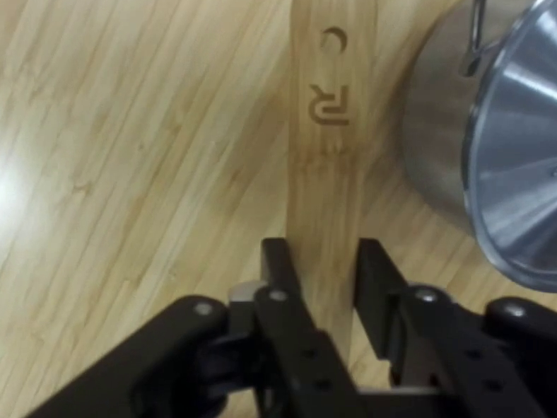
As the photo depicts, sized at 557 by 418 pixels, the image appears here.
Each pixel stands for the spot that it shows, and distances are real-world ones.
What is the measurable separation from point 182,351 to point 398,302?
59 mm

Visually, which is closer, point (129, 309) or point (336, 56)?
point (336, 56)

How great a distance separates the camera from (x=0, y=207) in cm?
18.3

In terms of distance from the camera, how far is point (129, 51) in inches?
7.05

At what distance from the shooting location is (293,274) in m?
0.143

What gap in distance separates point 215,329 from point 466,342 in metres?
0.051

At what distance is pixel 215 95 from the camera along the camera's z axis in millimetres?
194

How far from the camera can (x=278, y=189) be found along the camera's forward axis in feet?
0.708

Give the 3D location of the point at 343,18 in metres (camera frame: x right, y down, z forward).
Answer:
(0.018, -0.053, 0.148)

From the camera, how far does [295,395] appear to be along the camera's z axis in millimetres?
86

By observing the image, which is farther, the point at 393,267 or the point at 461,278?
the point at 461,278

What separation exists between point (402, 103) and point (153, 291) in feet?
0.424

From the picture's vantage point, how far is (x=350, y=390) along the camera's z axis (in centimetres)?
8.8

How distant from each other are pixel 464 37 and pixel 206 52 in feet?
0.299

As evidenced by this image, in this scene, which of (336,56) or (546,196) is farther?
(546,196)

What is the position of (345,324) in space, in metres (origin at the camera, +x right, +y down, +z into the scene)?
(0.021, 0.037, 0.169)

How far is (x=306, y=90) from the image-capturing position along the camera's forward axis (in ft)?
0.498
